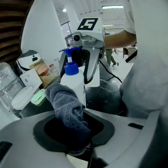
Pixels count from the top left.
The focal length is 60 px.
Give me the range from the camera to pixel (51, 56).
1110 millimetres
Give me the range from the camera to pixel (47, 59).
1148 millimetres
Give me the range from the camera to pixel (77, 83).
105 millimetres
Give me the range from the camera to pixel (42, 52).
1044 millimetres
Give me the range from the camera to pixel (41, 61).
930 millimetres
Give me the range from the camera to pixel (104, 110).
194 millimetres
